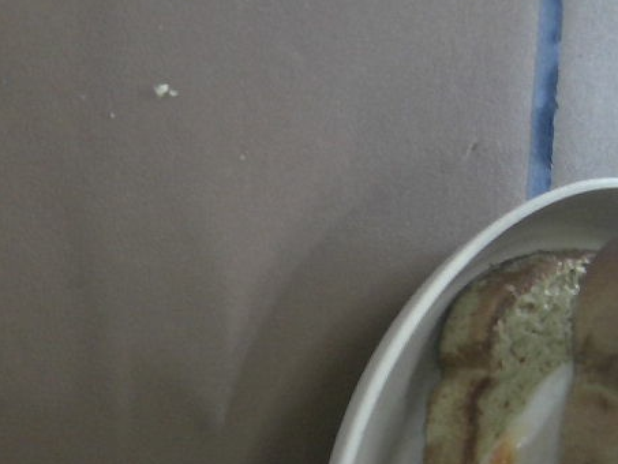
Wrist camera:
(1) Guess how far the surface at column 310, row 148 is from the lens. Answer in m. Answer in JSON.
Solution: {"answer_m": 0.170}
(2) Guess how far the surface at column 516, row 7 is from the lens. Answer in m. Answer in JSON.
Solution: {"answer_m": 0.205}
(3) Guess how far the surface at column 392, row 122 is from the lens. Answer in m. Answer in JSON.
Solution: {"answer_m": 0.182}
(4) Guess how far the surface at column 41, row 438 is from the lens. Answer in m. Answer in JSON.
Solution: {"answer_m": 0.137}
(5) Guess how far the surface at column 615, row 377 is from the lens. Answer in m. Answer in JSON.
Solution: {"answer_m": 0.134}
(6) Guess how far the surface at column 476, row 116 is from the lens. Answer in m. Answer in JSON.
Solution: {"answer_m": 0.197}
